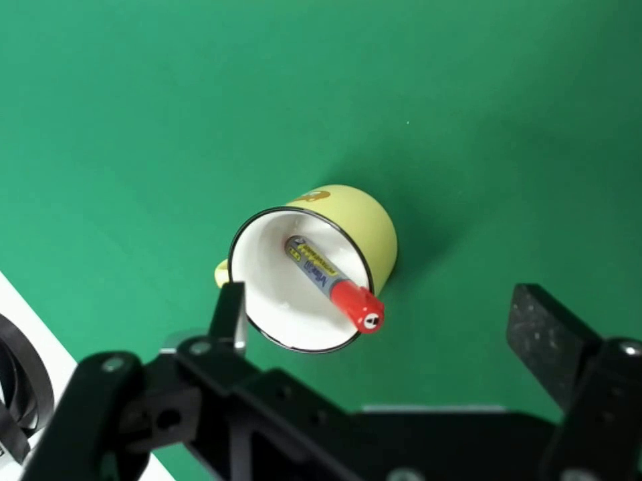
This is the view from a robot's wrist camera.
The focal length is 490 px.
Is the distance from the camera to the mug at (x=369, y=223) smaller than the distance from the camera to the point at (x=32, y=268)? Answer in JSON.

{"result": true}

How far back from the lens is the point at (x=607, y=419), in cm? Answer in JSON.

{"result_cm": 8.8}

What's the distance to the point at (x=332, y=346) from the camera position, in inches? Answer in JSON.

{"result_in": 12.1}

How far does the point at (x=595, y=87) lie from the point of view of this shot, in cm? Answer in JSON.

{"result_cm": 28.6}

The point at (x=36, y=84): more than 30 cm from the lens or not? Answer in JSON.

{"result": true}

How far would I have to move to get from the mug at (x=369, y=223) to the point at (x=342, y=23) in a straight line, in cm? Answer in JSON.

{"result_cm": 13.3}

